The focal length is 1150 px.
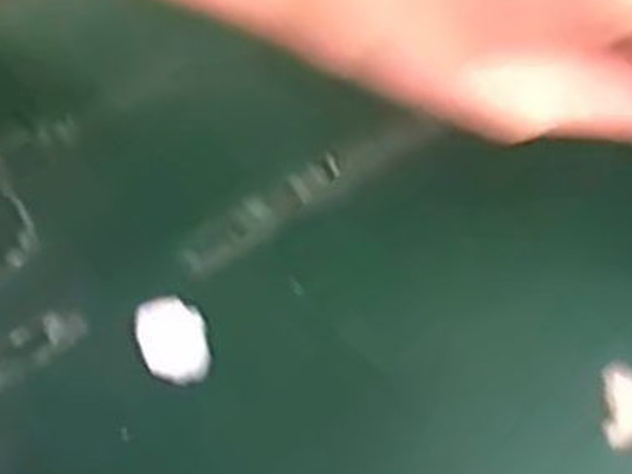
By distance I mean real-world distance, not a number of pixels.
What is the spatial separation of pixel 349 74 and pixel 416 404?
162 mm

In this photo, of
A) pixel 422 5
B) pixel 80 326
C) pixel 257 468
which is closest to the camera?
pixel 422 5

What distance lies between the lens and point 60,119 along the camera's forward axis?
0.33 meters

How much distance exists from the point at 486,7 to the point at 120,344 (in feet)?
0.52

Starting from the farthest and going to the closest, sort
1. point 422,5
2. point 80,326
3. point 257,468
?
1. point 257,468
2. point 80,326
3. point 422,5

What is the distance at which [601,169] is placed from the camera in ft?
1.15

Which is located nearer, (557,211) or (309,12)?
(309,12)

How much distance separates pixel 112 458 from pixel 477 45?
7.16 inches

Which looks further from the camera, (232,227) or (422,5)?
(232,227)

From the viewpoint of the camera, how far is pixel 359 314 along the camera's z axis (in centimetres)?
35.2

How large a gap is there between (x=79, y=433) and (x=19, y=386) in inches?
1.01

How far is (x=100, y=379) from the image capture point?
324 mm

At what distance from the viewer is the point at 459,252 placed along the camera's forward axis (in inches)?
13.90

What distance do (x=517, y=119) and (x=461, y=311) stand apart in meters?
0.13

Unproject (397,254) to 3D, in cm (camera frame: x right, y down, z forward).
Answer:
(2.5, 0.5, 34.9)

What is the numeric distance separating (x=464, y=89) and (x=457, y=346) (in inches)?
5.92

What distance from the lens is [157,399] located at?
0.34 metres

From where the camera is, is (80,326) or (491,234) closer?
(80,326)

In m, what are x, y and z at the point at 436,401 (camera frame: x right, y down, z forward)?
(0.038, 0.051, 0.360)

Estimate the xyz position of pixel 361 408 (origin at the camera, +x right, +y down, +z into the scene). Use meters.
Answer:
(0.014, 0.053, 0.357)

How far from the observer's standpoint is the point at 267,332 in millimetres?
345

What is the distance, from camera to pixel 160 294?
31.6 cm

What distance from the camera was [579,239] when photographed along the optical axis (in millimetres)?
355
